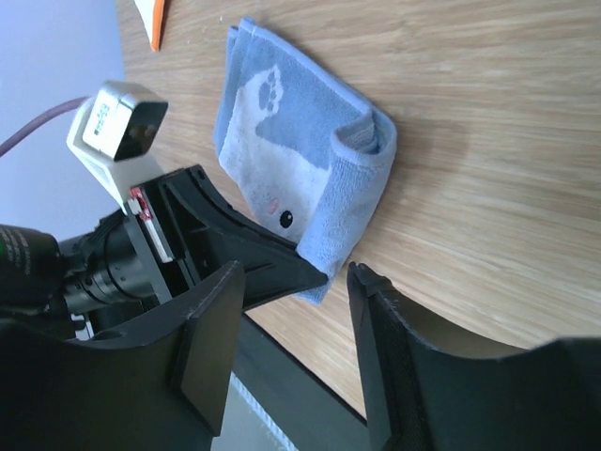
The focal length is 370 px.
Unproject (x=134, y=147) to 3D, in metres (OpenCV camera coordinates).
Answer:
(-0.105, -0.049, 0.231)

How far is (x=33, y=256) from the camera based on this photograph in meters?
0.212

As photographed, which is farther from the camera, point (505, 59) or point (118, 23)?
point (118, 23)

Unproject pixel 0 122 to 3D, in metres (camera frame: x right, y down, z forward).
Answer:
(-0.486, -0.165, 0.586)

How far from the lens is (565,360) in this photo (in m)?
0.033

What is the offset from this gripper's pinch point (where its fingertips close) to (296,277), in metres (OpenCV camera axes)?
(-0.001, 0.018, 0.100)

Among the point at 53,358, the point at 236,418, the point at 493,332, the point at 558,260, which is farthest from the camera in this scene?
the point at 236,418

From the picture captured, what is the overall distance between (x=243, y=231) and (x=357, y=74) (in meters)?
0.124

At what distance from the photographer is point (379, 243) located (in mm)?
246

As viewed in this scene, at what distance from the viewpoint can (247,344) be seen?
1.457 ft

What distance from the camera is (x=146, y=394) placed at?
58mm

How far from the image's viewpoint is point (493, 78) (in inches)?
6.67

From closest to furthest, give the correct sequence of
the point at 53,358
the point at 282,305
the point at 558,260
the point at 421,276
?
1. the point at 53,358
2. the point at 558,260
3. the point at 421,276
4. the point at 282,305

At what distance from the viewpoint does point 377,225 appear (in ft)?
0.804

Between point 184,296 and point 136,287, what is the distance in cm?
16.6

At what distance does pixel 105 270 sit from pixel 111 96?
0.360ft

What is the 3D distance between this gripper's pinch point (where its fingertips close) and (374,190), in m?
0.085

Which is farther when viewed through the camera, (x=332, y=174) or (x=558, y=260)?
(x=332, y=174)

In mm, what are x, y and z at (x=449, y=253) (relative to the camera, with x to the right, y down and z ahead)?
(83, 16, 206)

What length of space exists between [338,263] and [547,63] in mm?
151

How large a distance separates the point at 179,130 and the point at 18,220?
39.3 cm

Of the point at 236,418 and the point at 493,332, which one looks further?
the point at 236,418

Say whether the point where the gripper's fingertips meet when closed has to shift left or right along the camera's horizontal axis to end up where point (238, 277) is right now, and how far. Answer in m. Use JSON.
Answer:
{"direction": "left", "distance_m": 0.020}

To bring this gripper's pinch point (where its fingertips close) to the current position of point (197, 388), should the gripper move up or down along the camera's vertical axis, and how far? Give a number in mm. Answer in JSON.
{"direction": "down", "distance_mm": 19}

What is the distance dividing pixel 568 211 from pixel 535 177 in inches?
0.79

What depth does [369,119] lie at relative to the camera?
211mm

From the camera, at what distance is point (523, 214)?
17.1cm
